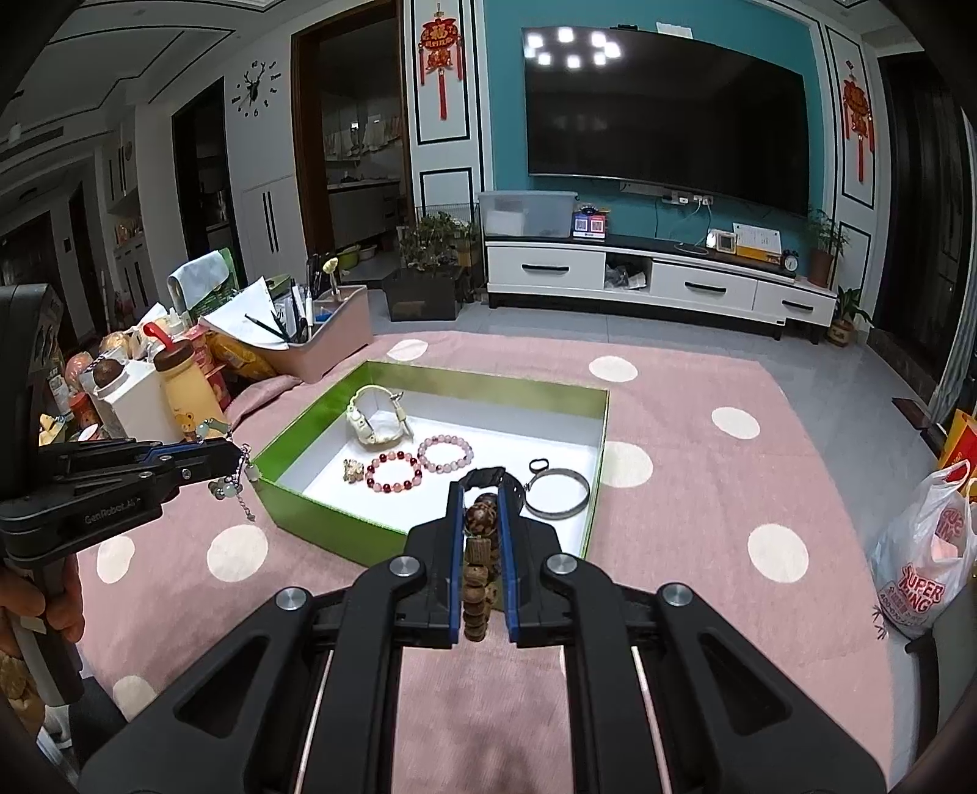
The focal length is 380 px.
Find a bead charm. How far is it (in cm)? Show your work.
Pixel: (443, 467)
Edge pixels: (417, 454), (472, 454)
Apparent size = 472 - 417 = 55 px
Physical size: about 5.7 cm
Distance = focal length * physical size / apparent size = 380 * 5.7 / 55 = 39.4 cm
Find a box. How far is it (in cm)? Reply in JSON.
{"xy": [510, 213], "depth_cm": 170.2}
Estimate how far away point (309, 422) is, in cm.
34.4
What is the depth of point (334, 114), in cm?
310.5
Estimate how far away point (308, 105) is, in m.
1.86
